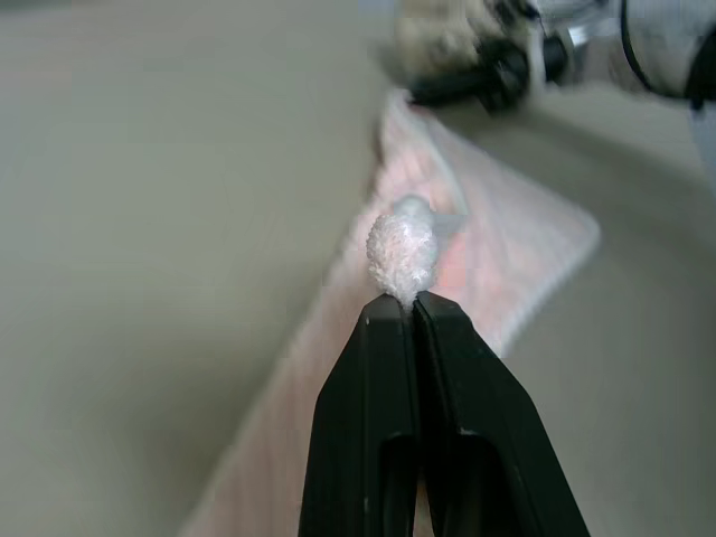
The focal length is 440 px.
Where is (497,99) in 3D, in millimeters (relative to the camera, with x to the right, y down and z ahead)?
(133, -165, 419)

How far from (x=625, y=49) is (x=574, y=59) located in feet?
0.14

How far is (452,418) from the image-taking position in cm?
6.0

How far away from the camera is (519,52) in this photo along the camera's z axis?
40.1 cm

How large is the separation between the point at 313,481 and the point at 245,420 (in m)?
0.15

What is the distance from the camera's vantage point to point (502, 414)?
2.45 inches

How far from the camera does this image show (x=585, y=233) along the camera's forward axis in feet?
1.14

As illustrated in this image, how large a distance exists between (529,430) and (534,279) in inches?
9.96

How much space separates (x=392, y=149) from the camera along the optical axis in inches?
14.29

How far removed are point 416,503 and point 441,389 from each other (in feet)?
0.07

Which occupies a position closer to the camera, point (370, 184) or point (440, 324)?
point (440, 324)

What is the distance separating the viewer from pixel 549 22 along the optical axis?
0.39 meters

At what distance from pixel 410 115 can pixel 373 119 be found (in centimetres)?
3.5

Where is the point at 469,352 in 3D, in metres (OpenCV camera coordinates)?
(0.018, 0.013, 0.071)

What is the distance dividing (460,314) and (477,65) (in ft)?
1.32

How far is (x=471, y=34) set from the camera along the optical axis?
1.372 feet

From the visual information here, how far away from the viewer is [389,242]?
101 mm

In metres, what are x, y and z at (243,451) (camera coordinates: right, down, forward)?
(-0.049, 0.077, 0.187)

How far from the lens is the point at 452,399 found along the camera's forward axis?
63 millimetres
